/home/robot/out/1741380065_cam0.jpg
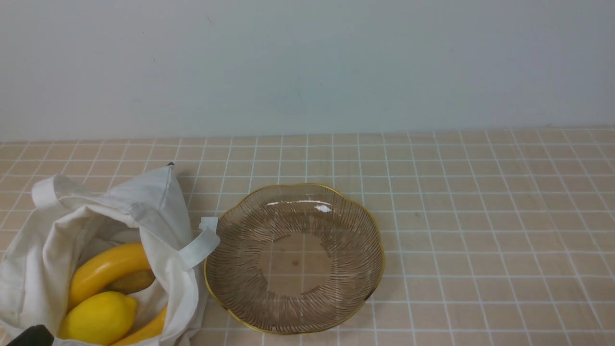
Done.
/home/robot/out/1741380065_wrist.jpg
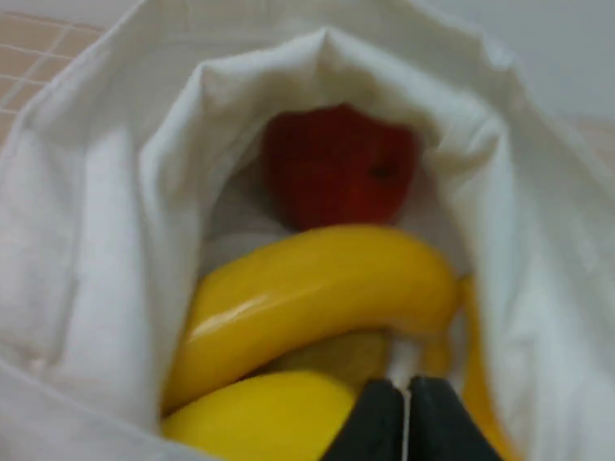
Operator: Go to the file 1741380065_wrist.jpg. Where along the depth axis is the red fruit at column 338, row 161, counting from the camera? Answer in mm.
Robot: 321 millimeters
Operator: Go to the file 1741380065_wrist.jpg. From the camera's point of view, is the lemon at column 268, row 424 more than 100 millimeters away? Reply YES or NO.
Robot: YES
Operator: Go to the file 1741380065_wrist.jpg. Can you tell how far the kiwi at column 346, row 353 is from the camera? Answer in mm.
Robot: 295 millimeters
